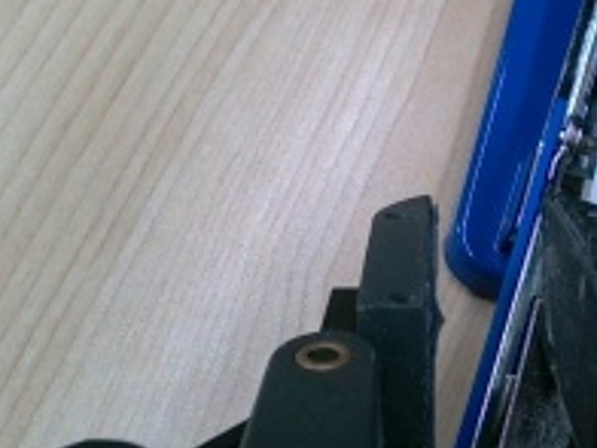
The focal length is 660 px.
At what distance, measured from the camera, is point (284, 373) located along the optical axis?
72mm

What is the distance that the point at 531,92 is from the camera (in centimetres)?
14.3

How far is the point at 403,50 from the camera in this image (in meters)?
0.17

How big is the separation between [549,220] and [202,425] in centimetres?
8.2

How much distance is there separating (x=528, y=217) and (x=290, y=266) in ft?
0.19

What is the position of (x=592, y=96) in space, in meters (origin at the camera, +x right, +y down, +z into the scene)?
(0.057, -0.025, 0.121)

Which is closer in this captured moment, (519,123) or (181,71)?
(519,123)

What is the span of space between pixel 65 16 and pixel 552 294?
14.4 cm

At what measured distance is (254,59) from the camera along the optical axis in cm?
16.9

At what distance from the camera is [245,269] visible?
0.15 metres

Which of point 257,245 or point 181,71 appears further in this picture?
point 181,71

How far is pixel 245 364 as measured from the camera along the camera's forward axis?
0.460 ft

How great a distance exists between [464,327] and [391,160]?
0.04m

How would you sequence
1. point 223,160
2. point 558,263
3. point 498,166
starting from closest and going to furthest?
point 558,263 → point 498,166 → point 223,160

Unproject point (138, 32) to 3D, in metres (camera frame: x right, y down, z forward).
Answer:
(-0.039, -0.048, 0.176)

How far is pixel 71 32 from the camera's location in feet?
0.59

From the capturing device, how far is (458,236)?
134 mm

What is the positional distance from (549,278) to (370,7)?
0.10 m

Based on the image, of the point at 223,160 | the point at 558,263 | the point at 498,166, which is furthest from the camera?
the point at 223,160

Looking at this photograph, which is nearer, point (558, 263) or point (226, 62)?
point (558, 263)

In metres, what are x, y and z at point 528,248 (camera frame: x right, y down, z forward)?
(0.035, 0.004, 0.098)

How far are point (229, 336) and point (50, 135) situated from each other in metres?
0.07

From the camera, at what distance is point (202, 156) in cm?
16.0
